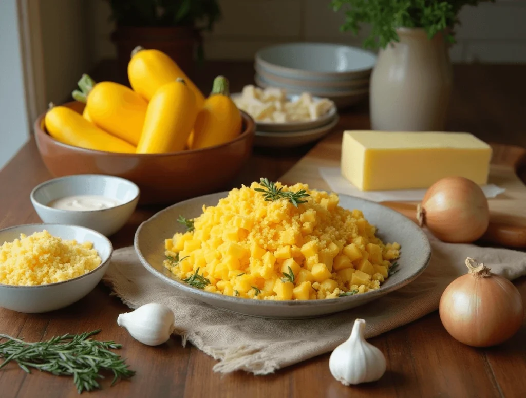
I'm trying to tell which is farther from the camera, the white vase or the yellow squash at pixel (82, 131).

the white vase

Given the spot at pixel (264, 174) and the small white bowl with cream at pixel (86, 201), return the one closer to the camera.

the small white bowl with cream at pixel (86, 201)

Depth of the block of butter from the viewer?

1.30 m

Depth reading at the spot at pixel (28, 217)?

1.22 m

